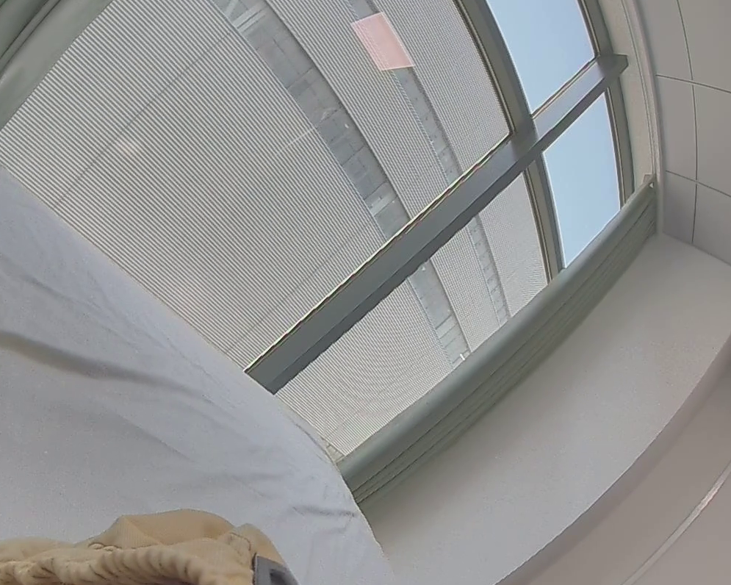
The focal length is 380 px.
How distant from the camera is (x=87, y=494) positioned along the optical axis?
0.29 m

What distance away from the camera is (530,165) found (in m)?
1.87

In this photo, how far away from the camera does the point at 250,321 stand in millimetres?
1449

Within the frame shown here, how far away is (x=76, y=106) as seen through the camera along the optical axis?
2.789 feet

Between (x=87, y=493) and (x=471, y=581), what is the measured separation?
1945 mm

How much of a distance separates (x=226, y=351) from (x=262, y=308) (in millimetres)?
232

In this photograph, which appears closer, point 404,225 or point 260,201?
point 260,201

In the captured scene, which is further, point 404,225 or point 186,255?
point 404,225

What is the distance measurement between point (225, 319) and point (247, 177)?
0.53 m

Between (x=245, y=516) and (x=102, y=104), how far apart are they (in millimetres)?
1150

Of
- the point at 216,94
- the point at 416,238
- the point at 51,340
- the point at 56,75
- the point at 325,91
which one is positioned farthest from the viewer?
the point at 416,238

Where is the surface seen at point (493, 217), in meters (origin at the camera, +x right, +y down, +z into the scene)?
(0.595, -0.347, 1.831)

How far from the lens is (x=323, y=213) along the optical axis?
4.756ft

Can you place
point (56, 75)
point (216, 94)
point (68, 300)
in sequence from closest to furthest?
point (68, 300) → point (56, 75) → point (216, 94)

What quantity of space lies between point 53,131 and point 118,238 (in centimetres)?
39.3

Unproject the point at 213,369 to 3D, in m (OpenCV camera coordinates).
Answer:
(-0.439, 0.220, 1.039)

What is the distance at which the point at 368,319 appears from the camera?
1.63m

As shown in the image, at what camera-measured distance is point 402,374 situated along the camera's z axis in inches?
74.11

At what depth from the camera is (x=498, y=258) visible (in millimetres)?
1950

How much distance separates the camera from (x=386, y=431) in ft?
6.31

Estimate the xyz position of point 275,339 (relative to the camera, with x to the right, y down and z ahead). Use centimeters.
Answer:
(-36.5, 19.2, 154.6)

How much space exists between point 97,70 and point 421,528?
2.37 metres
